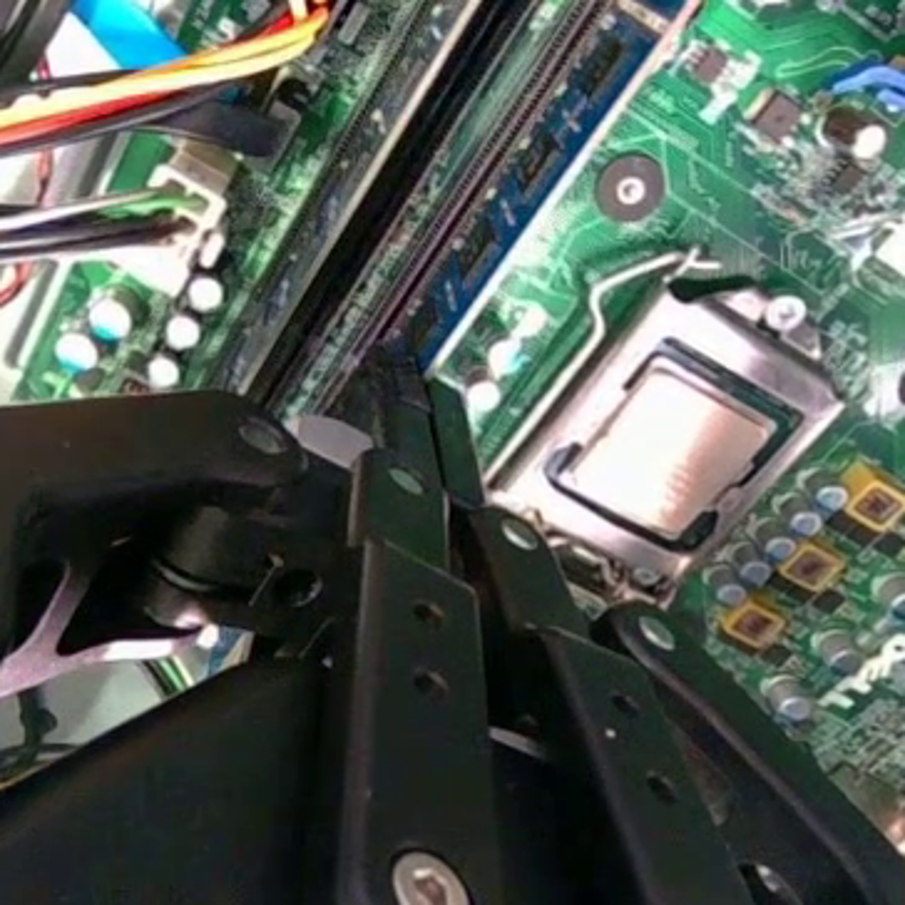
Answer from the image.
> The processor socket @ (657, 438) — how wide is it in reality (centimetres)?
5.6 cm
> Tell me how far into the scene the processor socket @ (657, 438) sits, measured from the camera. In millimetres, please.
193 mm
